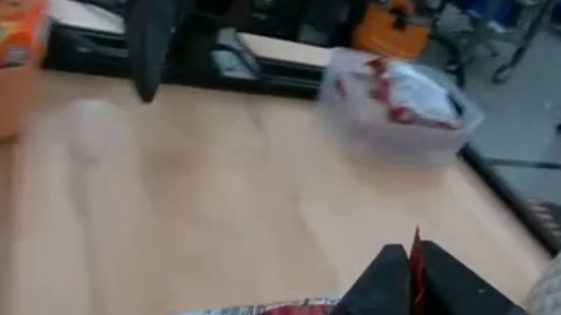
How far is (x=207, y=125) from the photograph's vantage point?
1.841 ft

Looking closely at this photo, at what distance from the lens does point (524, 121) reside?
344.3 cm

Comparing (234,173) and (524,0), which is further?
(524,0)

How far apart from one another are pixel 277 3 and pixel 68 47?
2429mm

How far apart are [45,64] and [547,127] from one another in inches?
144.95

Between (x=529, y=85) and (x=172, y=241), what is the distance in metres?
4.460

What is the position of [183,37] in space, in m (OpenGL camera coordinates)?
(-0.108, 0.136, -0.599)

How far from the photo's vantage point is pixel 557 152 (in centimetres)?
316.8

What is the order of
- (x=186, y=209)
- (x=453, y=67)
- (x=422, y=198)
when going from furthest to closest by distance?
(x=453, y=67) → (x=422, y=198) → (x=186, y=209)

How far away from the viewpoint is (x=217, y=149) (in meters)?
0.532

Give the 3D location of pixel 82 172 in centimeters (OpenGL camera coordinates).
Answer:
(-16.3, -1.3, -44.6)

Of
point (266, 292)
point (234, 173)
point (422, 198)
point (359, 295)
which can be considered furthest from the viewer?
point (422, 198)

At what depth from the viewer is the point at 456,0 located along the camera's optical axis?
3701 millimetres

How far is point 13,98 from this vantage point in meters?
0.420

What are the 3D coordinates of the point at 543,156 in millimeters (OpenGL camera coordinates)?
(1700, 9, -3039)

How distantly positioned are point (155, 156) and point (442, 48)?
11.623ft

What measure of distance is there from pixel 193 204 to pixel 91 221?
84mm

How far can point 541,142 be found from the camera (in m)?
3.201

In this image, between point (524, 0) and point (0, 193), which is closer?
point (0, 193)

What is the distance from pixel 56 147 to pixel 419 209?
14.44 inches

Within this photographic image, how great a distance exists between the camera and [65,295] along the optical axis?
1.135 ft

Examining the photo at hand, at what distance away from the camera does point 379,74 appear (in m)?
0.639

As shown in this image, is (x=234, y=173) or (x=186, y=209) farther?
(x=234, y=173)
